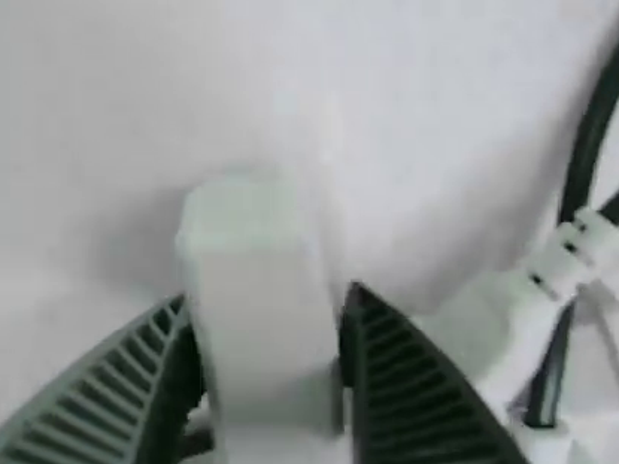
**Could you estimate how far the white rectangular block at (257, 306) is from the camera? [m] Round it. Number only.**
0.11

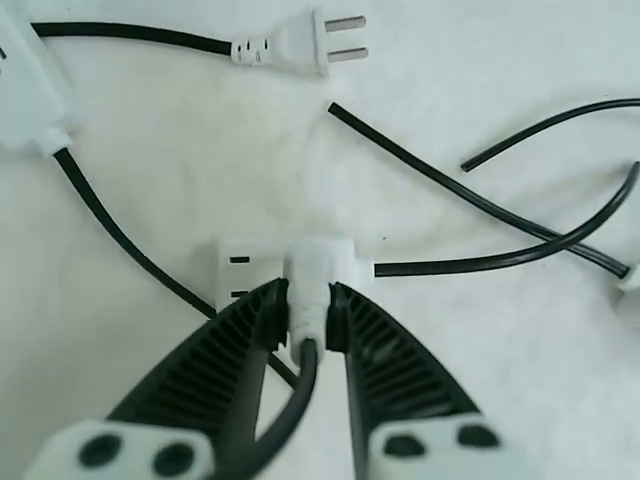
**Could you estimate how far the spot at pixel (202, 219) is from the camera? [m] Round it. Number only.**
0.18

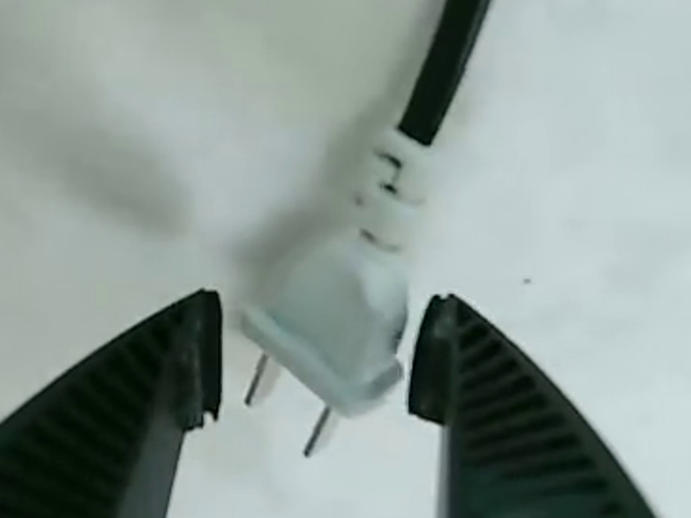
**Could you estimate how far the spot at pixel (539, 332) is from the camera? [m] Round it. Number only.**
0.14

